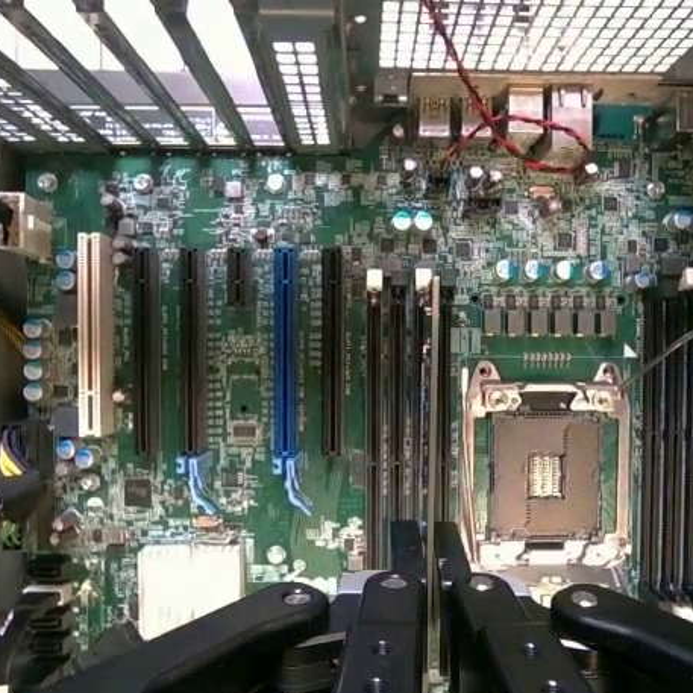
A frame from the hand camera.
[request] Interpolating halfway from the processor socket toward the ram, is the new point to the right or left of where you started?
[reply] Left
[request] Would pushing the processor socket toward the ram send it rightward in this image?
[reply] No
